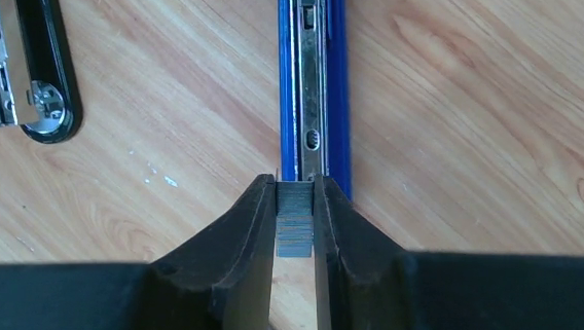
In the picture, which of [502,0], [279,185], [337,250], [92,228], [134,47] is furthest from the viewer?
[92,228]

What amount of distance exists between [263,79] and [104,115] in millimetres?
93

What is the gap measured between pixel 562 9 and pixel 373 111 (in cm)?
10.2

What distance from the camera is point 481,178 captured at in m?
0.23

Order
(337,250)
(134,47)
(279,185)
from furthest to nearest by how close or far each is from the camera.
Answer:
1. (134,47)
2. (279,185)
3. (337,250)

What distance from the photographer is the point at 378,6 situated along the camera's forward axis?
215mm

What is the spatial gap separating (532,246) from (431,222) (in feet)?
0.17

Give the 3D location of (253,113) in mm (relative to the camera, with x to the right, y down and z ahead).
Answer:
(-20, -28, 234)

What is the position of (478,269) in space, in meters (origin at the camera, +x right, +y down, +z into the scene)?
(0.014, 0.008, 0.034)

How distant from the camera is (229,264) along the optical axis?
0.255ft

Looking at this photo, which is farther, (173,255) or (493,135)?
(493,135)

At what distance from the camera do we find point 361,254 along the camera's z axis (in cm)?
8.3

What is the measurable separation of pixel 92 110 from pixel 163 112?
0.138 ft

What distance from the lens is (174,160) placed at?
0.805 feet

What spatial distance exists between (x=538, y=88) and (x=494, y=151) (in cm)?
3.7

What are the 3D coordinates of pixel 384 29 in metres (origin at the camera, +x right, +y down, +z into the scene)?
(0.046, -0.068, 0.217)

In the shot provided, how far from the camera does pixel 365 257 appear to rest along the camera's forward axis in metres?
0.08

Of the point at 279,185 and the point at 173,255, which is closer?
the point at 173,255

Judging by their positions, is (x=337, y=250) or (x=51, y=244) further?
(x=51, y=244)

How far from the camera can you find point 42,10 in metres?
0.23

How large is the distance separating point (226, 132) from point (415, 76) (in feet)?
0.34

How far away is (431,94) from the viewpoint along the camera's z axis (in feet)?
0.73

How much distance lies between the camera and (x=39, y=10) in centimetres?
22.8
